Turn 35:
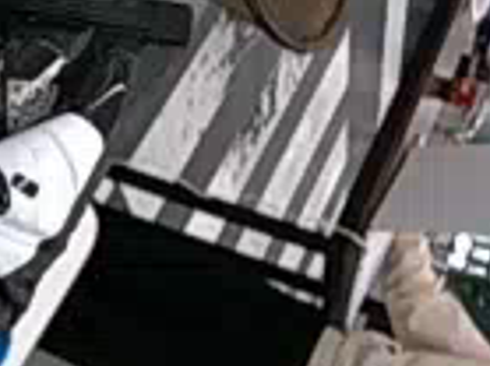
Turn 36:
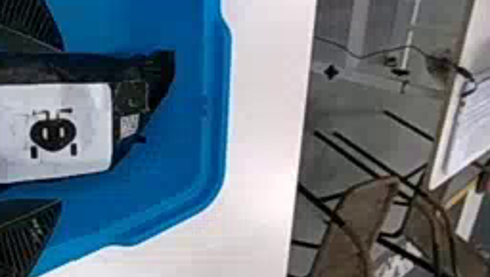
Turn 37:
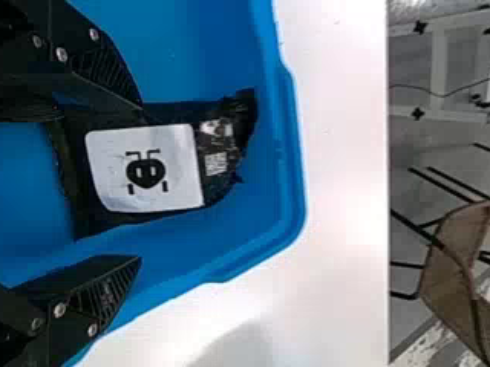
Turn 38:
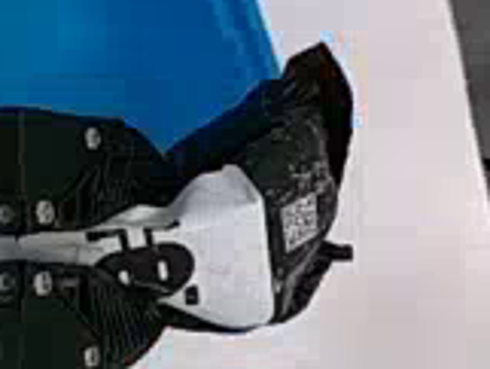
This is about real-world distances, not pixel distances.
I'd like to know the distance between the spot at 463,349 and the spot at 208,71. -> Approximately 0.34 m.
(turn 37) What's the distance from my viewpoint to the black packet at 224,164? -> It's about 0.21 m away.
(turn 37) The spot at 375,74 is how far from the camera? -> Its depth is about 0.35 m.
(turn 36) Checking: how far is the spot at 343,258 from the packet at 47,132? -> My estimate is 1.58 m.
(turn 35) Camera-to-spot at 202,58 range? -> It's 2.94 m away.
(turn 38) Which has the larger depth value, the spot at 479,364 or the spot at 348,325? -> The spot at 479,364 is more distant.
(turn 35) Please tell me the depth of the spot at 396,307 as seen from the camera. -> 1.75 m or so.
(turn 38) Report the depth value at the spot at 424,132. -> Looks like 0.44 m.
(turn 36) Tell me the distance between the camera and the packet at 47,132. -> About 0.22 m from the camera.
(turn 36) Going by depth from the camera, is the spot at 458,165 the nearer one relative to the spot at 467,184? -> Yep.
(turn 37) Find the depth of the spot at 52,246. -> It's about 0.23 m away.
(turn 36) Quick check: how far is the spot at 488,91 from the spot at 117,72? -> Close to 1.07 m.
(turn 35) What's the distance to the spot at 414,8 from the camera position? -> The camera is 6.70 m from the spot at 414,8.
